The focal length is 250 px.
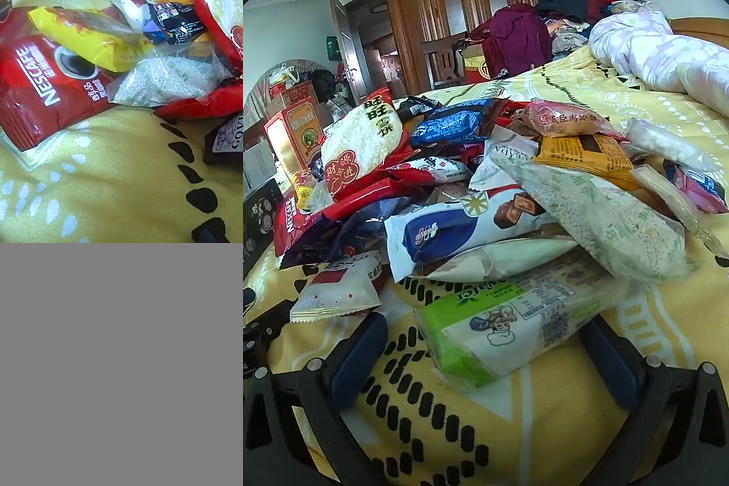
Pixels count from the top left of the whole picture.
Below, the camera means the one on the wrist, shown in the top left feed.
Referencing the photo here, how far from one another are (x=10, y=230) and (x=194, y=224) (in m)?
0.080

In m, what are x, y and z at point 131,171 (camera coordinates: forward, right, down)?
(0.120, 0.005, 0.024)

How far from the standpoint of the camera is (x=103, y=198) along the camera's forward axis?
4.14 inches

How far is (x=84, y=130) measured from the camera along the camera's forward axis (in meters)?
0.143

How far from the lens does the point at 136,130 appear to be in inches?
5.85

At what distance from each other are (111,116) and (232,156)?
76 millimetres

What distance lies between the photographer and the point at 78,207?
101 millimetres

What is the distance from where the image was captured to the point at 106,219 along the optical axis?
98 mm

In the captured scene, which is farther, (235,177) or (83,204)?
(235,177)

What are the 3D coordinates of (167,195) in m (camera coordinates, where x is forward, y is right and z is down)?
(0.112, 0.022, 0.033)

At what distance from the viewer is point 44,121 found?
13.5 centimetres

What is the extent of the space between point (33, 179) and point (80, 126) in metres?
0.046

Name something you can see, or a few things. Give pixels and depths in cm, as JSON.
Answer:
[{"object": "red Nescafe pouch", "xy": [40, 84], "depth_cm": 14.3}, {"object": "yellow bedspread", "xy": [90, 228], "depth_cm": 9.5}]

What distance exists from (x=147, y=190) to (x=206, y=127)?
0.240ft

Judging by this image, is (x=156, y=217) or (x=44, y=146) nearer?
(x=156, y=217)

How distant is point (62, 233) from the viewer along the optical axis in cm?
9.3

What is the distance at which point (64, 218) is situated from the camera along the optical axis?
0.322 feet

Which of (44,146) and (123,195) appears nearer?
(123,195)
